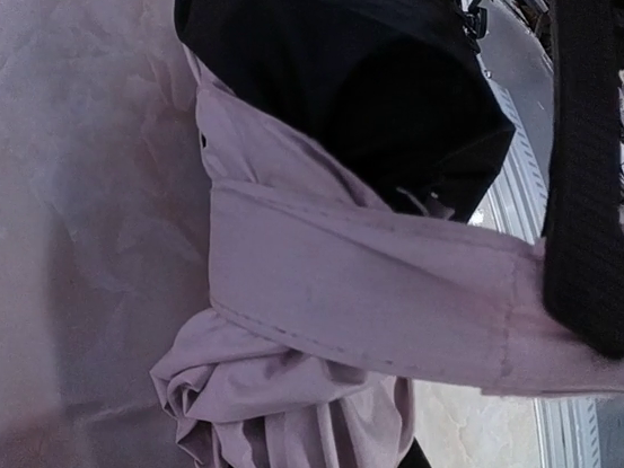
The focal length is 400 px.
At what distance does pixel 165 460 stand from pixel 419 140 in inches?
4.02

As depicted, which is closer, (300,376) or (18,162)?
(300,376)

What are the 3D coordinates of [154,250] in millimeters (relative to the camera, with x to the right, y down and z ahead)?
(-47, 5, 113)

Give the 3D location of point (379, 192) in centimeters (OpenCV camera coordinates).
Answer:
(1.2, -0.7, 7.0)

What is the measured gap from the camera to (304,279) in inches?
2.47

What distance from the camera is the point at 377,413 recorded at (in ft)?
0.215

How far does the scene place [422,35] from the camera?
0.200ft

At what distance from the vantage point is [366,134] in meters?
0.066

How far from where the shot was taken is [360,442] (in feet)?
0.203

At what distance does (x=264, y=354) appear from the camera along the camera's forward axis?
0.066 metres

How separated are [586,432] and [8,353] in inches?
15.14

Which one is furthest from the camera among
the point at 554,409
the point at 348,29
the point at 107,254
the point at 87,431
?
the point at 554,409

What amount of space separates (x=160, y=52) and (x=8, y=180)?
0.252 ft

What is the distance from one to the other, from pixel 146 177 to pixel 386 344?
95 mm

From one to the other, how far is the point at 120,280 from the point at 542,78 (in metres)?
0.673

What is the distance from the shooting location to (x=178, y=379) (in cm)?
7.3

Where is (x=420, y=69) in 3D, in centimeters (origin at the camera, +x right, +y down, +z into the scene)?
(1.8, -2.8, 6.2)

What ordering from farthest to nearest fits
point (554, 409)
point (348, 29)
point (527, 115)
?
point (527, 115), point (554, 409), point (348, 29)

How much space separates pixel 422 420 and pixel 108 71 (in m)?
0.184

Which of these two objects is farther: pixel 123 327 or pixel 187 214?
pixel 187 214

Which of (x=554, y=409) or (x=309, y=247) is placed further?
(x=554, y=409)

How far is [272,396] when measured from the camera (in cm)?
6.2

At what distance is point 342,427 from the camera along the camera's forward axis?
6.3 centimetres
